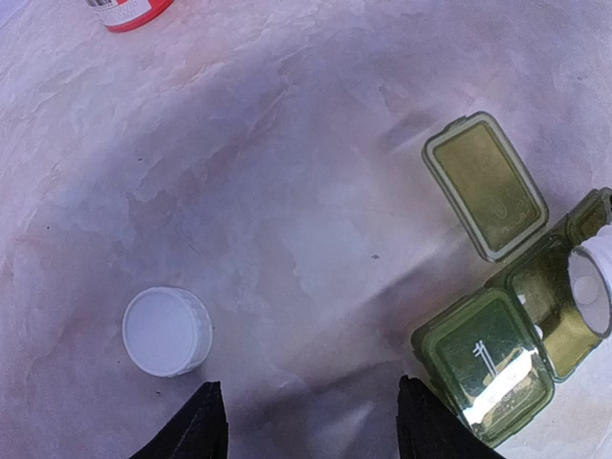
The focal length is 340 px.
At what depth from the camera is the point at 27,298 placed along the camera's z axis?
0.12 meters

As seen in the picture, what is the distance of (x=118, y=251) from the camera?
118 millimetres

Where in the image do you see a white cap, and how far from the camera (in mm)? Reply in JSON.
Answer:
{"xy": [166, 331], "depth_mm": 97}

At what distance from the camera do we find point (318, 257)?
110mm

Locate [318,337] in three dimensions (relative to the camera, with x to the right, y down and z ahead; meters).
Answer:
(0.004, 0.034, 0.104)

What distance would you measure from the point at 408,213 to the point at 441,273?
2.3cm

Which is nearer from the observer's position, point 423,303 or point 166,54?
point 423,303

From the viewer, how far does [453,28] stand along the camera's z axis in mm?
131

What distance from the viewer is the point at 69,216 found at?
0.12 metres

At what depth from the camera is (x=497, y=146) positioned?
0.293 feet

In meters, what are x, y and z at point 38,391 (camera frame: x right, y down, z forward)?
(-0.121, 0.073, 0.106)

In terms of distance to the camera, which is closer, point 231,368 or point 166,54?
point 231,368

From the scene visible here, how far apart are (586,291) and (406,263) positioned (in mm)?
58

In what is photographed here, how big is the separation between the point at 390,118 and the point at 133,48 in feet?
0.46

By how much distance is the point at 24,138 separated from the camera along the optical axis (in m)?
0.14

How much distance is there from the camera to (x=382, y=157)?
0.12 meters

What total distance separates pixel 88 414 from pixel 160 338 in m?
0.06

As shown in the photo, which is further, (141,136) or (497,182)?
(141,136)
